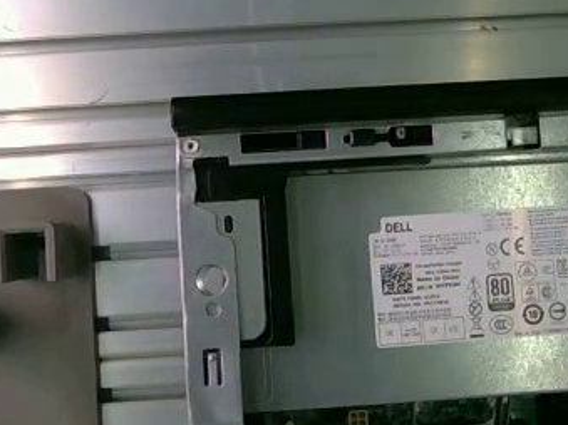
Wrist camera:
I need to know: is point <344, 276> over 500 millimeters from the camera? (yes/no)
no
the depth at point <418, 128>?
213 millimeters
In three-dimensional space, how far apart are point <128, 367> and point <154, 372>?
15 millimeters
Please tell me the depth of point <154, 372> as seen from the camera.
369 millimeters
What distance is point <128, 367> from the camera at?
368 millimeters
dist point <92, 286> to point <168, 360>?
59 millimeters
